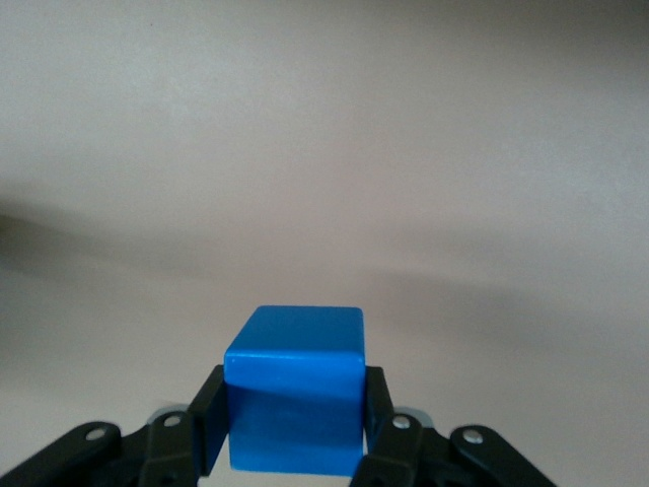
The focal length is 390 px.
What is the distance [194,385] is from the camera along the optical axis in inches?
20.23

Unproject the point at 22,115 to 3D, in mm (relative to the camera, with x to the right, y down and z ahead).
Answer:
(-345, -147, 440)

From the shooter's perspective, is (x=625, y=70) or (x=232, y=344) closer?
(x=232, y=344)

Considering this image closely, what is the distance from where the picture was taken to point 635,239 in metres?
0.439

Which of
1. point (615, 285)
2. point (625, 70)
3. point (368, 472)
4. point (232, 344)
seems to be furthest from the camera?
point (615, 285)

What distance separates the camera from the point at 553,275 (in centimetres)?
45.4

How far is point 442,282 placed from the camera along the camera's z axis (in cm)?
46.3

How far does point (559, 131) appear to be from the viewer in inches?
16.37

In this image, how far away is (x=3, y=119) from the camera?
443 mm

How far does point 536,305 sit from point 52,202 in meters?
0.590

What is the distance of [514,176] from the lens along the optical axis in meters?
0.429

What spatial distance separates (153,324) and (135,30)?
338 mm

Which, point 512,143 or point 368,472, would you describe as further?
point 512,143

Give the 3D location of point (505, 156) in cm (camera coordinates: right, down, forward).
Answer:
(19.4, -9.6, 42.5)

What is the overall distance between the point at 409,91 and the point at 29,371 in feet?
1.962

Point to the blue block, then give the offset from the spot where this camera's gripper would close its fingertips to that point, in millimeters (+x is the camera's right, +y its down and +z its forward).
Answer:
(295, 401), offset (0, -7, -31)

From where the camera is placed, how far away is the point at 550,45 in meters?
0.397

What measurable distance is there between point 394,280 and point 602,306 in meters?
0.248
